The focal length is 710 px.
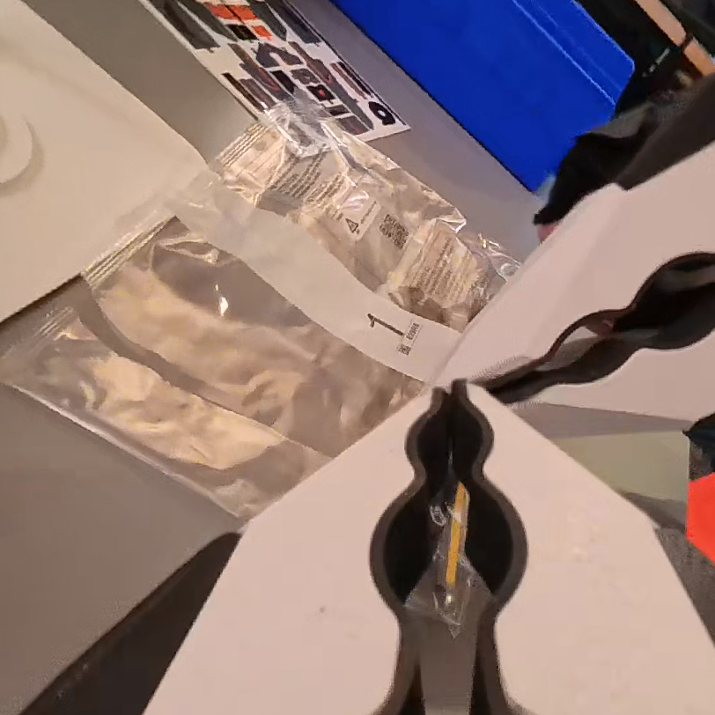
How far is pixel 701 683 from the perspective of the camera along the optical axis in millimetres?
65

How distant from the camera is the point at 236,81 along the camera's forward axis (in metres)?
0.479

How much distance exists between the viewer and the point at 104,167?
0.356 metres

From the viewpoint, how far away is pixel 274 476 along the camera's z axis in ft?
0.955

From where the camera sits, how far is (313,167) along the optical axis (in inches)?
15.90

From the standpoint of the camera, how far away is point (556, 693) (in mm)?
66

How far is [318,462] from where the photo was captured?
0.307 m

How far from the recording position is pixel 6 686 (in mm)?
196

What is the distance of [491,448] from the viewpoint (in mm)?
110
